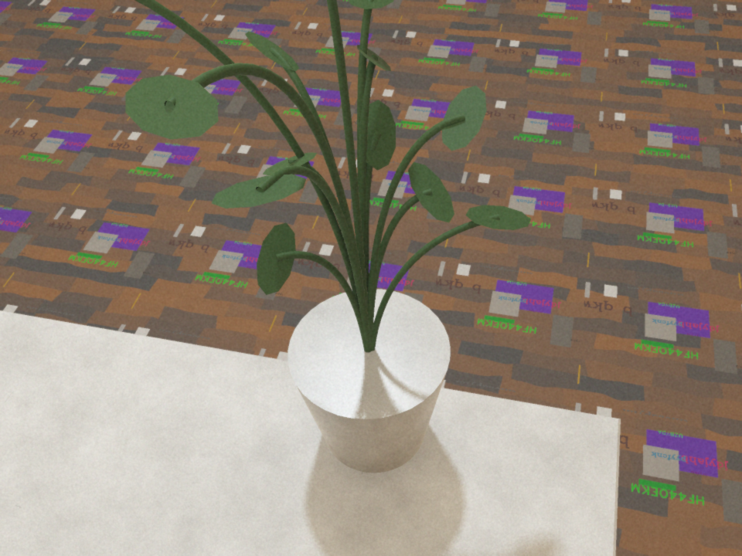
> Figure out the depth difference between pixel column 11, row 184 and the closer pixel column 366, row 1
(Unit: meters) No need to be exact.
1.77 metres.
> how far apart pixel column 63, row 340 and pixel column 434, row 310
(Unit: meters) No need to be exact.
1.21 metres.
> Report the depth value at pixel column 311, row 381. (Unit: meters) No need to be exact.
0.48 metres.
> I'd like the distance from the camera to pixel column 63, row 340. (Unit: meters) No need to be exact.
0.64 metres.
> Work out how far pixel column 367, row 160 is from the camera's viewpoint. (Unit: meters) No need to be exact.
0.40 metres.
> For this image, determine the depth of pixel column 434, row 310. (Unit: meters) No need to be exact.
1.78 metres.
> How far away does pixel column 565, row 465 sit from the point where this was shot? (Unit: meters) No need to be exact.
0.54 metres.
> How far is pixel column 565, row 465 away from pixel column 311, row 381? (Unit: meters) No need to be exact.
0.19 metres.
